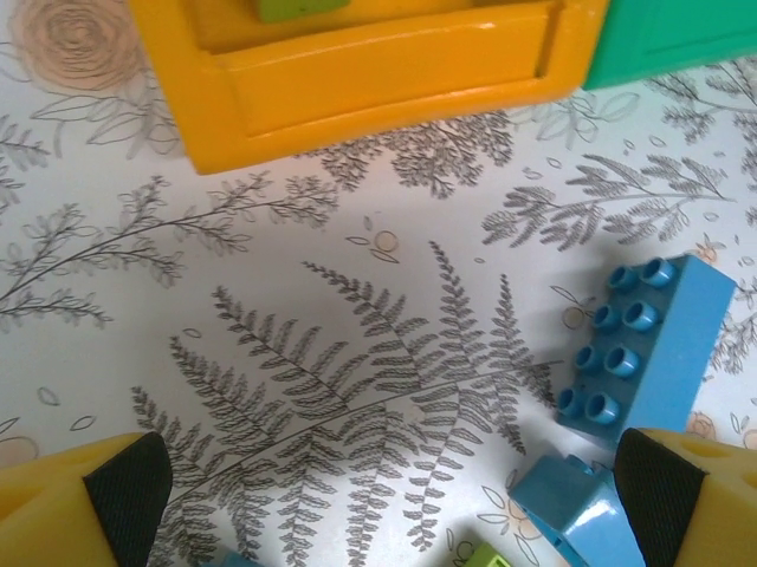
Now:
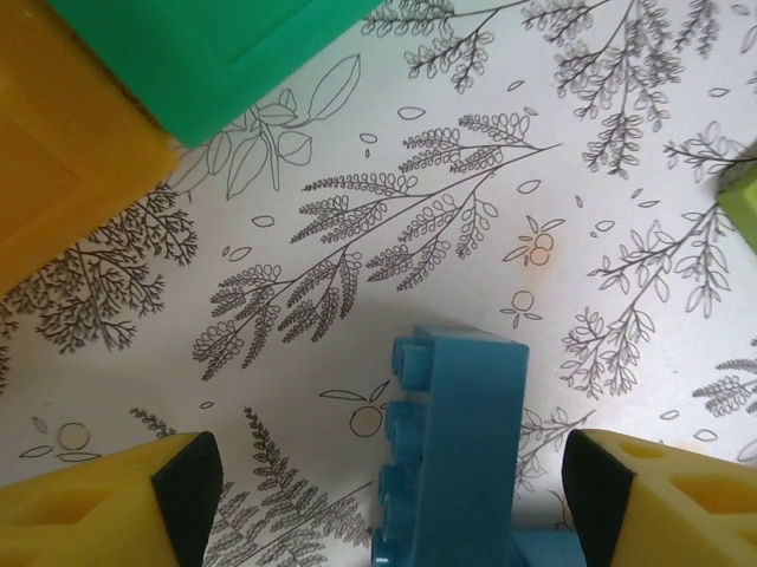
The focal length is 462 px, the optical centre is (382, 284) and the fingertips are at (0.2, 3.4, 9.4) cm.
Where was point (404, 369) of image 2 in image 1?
[658, 273]
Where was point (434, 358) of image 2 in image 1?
[686, 264]
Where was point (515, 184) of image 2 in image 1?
[703, 211]
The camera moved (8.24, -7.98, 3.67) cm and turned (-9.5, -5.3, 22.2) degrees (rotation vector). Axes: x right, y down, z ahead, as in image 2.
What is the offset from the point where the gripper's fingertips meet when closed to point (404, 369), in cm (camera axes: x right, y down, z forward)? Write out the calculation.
In image 1: (658, 273)
Lens distortion: small
With the camera's turn undone = (658, 273) rotated by (9.5, 5.3, -22.2) degrees = (688, 70)
Parallax in y = 70 - 369 = -299 px
Pixels from centre = 70 - 284 = -214 px
Depth = (focal length · move down - pixels from centre · move ahead) / parallax = (462 · (-7.98) - (-214) · 3.67) / (-299) = (-3686.76 - (-785.38)) / (-299) = -2901.38 / (-299) = 9.7 cm
Right of the camera = (x - centre x) · depth / focal length = (404 - 382) · 9.7 / 462 = 0.5 cm
Down from the camera = (y - centre y) · depth / focal length = (369 - 284) · 9.7 / 462 = 1.8 cm
From the fingertips = (right, down, depth) - fingertips = (0.5, 1.8, 9.7) - (0.2, 3.4, 9.4) = (0.3, -1.6, 0.3) cm
Between the fingers? maybe
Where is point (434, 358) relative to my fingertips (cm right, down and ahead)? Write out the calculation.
In image 1: (686, 264)
Lens distortion: small
With the camera's turn undone = (686, 264) rotated by (9.5, 5.3, -22.2) degrees = (716, 47)
Parallax in y = 47 - 358 = -311 px
Pixels from centre = 47 - 284 = -237 px
Depth = (focal length · move down - pixels from centre · move ahead) / parallax = (462 · (-7.98) - (-237) · 3.67) / (-311) = (-3686.76 - (-869.79)) / (-311) = -2816.97 / (-311) = 9.1 cm
Right of the camera = (x - centre x) · depth / focal length = (434 - 382) · 9.1 / 462 = 1.0 cm
Down from the camera = (y - centre y) · depth / focal length = (358 - 284) · 9.1 / 462 = 1.5 cm
From the fingertips = (right, down, depth) - fingertips = (1.0, 1.5, 9.1) - (0.2, 3.4, 9.4) = (0.8, -1.9, -0.3) cm
Between the fingers? no
